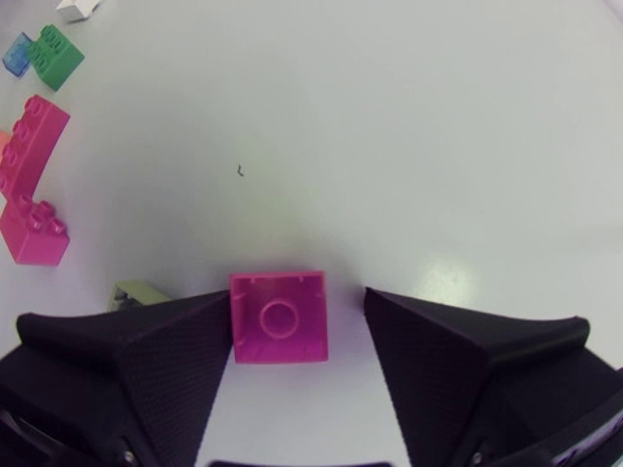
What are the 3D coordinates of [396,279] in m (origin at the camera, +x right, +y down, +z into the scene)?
(0.035, 0.019, 0.119)

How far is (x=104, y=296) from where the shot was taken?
0.115 m

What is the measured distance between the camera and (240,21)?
0.130 meters

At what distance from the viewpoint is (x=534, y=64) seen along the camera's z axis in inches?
5.22

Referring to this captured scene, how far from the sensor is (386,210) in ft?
0.397

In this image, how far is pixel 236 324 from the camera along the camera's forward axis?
0.095 metres

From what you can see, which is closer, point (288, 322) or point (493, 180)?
point (288, 322)

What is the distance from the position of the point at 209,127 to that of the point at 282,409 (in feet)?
0.426

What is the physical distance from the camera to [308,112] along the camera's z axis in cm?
12.5

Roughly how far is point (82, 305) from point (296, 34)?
0.180m

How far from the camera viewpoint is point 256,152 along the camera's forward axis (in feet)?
0.401

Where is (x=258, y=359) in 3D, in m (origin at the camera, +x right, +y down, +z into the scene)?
(-0.018, 0.045, 0.097)

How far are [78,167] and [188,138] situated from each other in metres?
0.071

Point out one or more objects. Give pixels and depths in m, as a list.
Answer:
- magenta brick (278,318): 0.097 m

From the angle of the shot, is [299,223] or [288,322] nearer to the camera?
[288,322]

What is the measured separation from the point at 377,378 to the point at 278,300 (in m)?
0.059

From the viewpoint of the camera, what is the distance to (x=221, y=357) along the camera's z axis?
9.1 centimetres
